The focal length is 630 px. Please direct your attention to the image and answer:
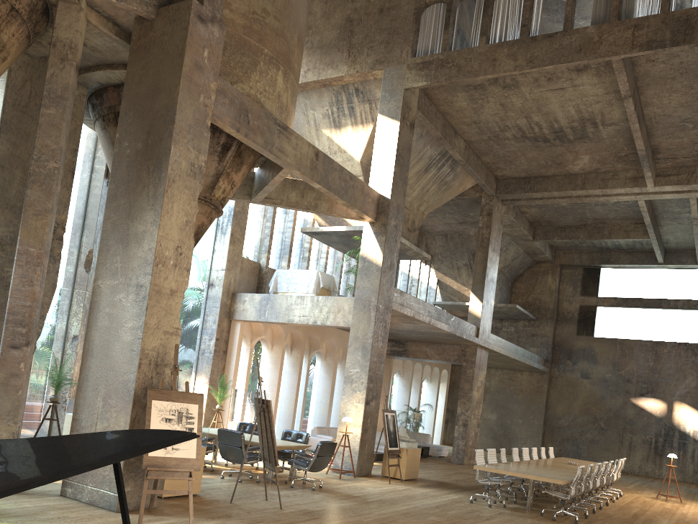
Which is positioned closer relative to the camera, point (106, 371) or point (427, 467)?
point (106, 371)

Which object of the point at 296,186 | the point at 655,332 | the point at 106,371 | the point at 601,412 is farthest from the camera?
the point at 655,332

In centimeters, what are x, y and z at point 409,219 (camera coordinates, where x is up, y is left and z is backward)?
(125, -183, -1959)

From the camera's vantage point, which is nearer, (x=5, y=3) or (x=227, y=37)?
(x=5, y=3)

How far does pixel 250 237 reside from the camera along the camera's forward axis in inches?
1449

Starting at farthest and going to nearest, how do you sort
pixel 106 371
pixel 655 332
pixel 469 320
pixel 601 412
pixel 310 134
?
pixel 655 332
pixel 601 412
pixel 469 320
pixel 310 134
pixel 106 371

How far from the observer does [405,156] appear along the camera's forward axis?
1512 cm

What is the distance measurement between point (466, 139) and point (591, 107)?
12.1 ft

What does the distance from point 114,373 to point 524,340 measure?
23.6 m

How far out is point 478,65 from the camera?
14.2 meters

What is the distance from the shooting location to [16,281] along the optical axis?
799 centimetres

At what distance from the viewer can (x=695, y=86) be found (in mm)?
14471

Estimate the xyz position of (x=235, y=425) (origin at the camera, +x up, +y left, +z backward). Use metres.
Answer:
(-4.01, 2.79, -15.17)

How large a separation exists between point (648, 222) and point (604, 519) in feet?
42.7

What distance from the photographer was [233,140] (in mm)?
11533

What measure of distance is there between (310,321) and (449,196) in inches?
306

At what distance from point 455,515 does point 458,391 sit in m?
20.0

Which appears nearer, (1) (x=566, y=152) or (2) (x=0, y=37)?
(2) (x=0, y=37)

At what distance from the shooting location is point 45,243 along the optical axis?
8183 millimetres

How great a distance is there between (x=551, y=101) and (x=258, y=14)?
7.88 meters

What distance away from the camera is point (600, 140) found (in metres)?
17.6

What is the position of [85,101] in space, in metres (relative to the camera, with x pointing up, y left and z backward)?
(2.68, 4.48, -11.22)

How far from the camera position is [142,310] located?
777cm
